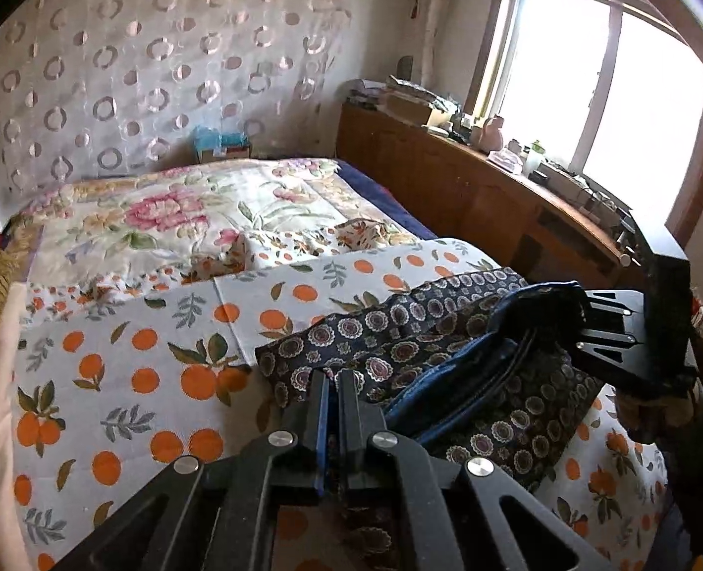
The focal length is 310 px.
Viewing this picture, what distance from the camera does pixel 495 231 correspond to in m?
1.278

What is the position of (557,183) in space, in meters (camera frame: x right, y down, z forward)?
(1.048, -0.532, 1.242)

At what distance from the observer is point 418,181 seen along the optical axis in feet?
5.101

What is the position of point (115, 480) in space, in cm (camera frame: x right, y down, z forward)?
(-12.2, 10.0, 9.9)

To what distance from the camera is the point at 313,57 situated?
1.487 metres

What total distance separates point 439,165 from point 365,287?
54.13 inches

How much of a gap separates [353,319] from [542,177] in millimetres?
1562

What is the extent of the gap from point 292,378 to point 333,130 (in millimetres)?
2089

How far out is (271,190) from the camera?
97.1cm

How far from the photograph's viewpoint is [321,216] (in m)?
0.901

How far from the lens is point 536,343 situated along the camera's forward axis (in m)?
0.187

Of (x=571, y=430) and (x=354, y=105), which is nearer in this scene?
(x=571, y=430)

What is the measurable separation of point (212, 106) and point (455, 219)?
145.8cm

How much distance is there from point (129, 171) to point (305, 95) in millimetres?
1144

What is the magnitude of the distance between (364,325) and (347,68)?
205.9cm

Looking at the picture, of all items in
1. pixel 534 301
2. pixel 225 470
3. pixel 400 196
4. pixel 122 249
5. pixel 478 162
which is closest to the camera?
pixel 225 470

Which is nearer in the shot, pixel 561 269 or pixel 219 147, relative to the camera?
pixel 561 269

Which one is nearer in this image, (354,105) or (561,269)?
(561,269)

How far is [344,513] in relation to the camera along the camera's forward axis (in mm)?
119

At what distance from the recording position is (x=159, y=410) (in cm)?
14.0

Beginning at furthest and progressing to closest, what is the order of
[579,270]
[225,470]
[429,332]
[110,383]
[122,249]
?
[579,270]
[122,249]
[429,332]
[110,383]
[225,470]

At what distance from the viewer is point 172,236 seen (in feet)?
2.209

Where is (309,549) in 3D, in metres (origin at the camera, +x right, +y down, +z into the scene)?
(-0.018, 0.125, 0.105)
